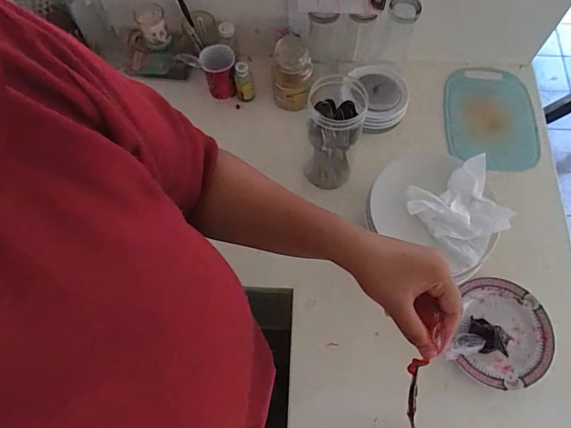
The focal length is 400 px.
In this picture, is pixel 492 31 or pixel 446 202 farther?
pixel 492 31

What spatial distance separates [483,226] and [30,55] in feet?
1.95

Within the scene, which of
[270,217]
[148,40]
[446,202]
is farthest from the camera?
[148,40]

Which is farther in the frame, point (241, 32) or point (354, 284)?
point (241, 32)

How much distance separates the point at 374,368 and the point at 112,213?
0.52 m

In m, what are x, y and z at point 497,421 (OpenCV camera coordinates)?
(0.348, 0.341, 0.629)

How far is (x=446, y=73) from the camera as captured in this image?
33.67 inches

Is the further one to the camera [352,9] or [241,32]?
[241,32]

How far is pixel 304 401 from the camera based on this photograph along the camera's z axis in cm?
63.8

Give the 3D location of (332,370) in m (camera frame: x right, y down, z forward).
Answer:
(0.078, 0.260, 0.645)

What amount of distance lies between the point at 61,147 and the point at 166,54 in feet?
2.12

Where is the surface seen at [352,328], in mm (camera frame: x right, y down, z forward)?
(112, 190, 649)

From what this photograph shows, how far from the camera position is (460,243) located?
23.57 inches

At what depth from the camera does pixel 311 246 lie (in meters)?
0.40

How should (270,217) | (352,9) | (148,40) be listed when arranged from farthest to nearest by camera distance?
1. (148,40)
2. (352,9)
3. (270,217)

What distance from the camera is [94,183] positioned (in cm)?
22.9

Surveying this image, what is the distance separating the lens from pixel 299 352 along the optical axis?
0.66 meters

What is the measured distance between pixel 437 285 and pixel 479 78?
0.67 metres

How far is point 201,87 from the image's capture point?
0.82 m

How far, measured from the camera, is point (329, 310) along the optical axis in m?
0.66

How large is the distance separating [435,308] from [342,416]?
0.36 meters

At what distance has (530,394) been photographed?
0.62 metres

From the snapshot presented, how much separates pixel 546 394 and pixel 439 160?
418mm
